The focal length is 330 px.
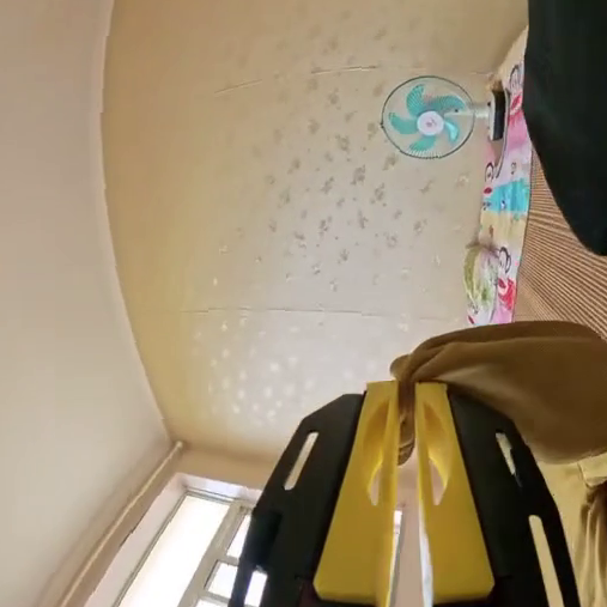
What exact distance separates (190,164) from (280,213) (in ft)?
2.61

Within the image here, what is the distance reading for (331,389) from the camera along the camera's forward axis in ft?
8.51

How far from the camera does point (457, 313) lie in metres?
2.08

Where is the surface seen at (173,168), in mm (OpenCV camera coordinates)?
(-997, -1022, 2448)

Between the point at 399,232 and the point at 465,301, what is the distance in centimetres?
61.6

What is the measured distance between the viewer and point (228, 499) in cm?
314.6

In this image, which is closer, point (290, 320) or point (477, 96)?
point (477, 96)

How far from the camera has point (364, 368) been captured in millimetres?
2450

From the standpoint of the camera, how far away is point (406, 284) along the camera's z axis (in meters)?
2.15

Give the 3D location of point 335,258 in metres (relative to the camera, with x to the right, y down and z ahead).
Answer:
(0.205, -0.303, 2.261)

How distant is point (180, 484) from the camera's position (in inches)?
129.35

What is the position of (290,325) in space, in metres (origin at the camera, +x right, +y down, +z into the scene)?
(-0.099, 0.156, 2.537)

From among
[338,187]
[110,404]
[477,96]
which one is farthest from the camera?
[110,404]

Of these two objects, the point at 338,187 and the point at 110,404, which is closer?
the point at 338,187

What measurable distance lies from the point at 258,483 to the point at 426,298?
2.29 meters

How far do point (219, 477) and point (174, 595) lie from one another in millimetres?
1262

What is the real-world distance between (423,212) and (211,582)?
3.34m

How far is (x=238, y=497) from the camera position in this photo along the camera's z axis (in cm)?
308.0

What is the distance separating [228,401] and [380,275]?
71.47 inches

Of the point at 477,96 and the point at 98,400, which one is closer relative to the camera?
the point at 477,96

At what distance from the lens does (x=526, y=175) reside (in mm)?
1021

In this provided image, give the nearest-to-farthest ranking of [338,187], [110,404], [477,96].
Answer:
[477,96], [338,187], [110,404]

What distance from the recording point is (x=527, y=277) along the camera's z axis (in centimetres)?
96.0
